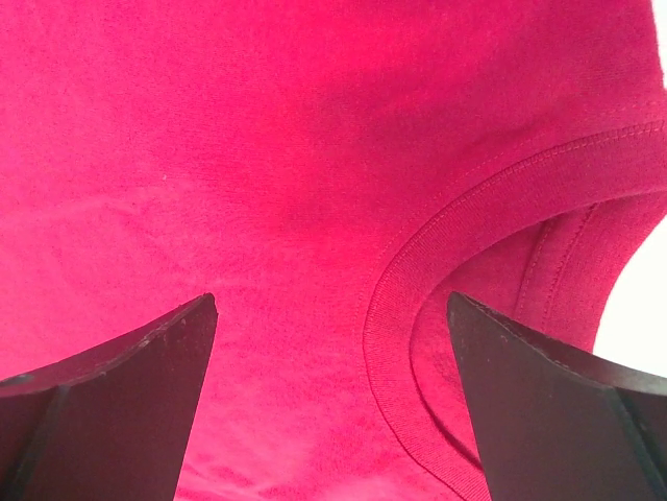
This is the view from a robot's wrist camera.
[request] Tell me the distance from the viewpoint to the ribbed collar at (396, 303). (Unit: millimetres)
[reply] 172
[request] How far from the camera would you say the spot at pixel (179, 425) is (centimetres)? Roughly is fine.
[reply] 12
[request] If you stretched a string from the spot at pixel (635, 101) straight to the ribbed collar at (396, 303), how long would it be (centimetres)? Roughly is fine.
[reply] 10
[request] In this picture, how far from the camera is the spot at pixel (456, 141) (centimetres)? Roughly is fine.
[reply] 14
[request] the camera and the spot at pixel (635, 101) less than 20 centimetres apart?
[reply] yes
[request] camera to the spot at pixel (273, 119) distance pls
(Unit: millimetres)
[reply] 164
